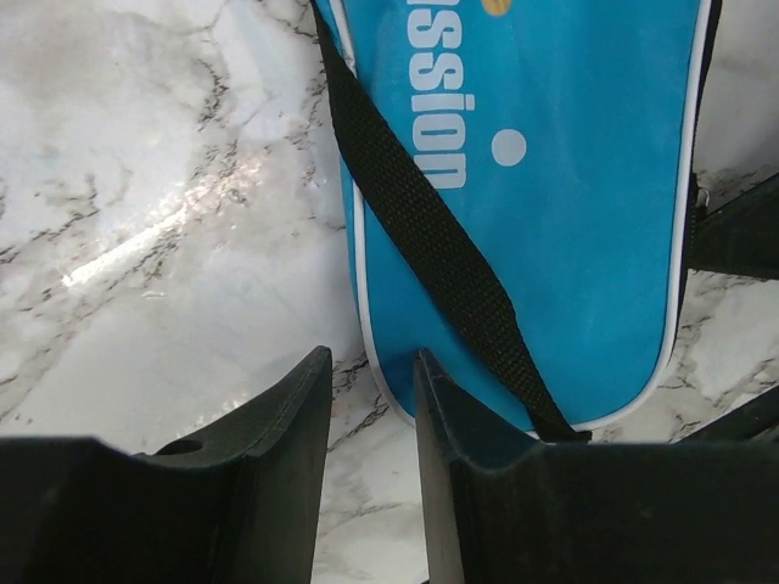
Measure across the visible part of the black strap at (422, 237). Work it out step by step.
Physical size ≈ 2.0 cm
Edges: (399, 253), (455, 217)
Size in pixels = √((455 - 399)² + (253 - 217)²) = 67 px
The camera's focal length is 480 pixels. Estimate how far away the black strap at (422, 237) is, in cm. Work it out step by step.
Distance = focal length · physical size / size in pixels = 480 · 2.0 / 67 = 14.3 cm
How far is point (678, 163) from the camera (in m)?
0.143
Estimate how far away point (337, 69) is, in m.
0.131
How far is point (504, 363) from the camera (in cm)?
14.7
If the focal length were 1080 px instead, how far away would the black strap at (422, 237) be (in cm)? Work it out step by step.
Distance = focal length · physical size / size in pixels = 1080 · 2.0 / 67 = 32.2 cm
